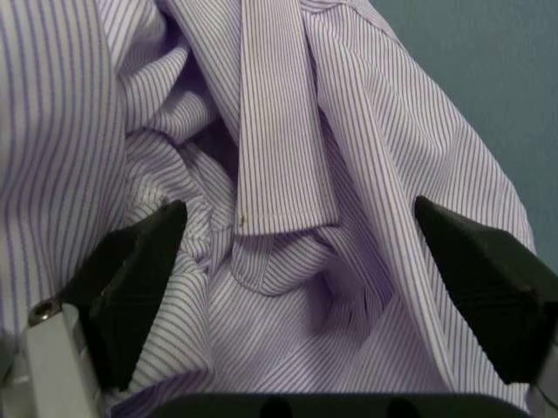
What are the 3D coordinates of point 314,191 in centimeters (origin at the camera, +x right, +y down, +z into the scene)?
(1.8, -0.7, 13.8)

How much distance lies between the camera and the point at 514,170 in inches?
12.73

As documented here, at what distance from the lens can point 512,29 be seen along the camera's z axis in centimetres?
29.6

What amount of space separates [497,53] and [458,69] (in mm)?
37

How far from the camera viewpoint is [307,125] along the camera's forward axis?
14.0 cm

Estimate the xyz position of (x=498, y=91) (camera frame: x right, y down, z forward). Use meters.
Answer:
(0.248, -0.100, 0.314)

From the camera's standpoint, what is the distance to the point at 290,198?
13.5 cm

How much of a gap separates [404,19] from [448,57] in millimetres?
62

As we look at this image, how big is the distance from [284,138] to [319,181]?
23mm

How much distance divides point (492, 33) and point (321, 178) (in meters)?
0.30

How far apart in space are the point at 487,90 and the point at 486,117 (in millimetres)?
23

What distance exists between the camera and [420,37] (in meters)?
0.34

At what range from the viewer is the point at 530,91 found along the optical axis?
0.30m

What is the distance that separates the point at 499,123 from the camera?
32.0 centimetres

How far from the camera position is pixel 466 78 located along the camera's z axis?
327 mm

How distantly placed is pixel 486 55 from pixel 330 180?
0.966ft

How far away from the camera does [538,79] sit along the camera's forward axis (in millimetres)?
293

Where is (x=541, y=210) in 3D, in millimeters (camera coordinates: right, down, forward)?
(301, 0, 318)
